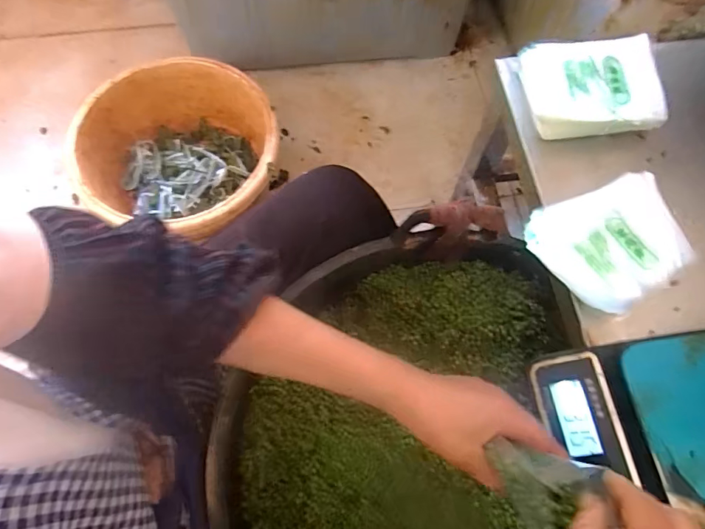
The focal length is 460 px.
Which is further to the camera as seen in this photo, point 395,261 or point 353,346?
point 395,261

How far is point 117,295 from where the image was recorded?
0.936 ft

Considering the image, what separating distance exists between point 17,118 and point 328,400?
1136mm

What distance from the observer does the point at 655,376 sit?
0.403m

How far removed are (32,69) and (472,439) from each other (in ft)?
4.656

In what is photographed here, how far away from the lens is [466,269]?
0.569 meters

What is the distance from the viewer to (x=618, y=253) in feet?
1.592

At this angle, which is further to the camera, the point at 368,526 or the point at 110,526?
the point at 368,526

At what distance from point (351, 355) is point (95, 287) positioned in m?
0.181

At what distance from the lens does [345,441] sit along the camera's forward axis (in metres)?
0.501

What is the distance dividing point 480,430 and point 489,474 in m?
0.041

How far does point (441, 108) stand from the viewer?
3.637 feet

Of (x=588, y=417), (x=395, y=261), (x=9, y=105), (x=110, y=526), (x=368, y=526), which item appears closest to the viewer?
(x=110, y=526)

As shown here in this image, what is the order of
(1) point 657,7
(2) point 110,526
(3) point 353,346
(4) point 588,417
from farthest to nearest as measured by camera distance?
(1) point 657,7, (4) point 588,417, (3) point 353,346, (2) point 110,526

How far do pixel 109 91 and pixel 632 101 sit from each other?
900 millimetres

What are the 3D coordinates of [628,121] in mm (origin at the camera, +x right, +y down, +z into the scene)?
(309, -160, 520)

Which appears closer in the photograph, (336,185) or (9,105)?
(336,185)

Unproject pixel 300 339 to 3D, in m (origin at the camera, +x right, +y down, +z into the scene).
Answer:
(-0.039, 0.057, 0.352)

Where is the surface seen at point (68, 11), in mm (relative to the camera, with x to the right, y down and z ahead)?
(-781, -695, 1276)

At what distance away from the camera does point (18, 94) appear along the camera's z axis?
3.889ft

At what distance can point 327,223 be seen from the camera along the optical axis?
48.1 cm

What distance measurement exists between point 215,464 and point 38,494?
0.200 metres

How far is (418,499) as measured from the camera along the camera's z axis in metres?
0.483
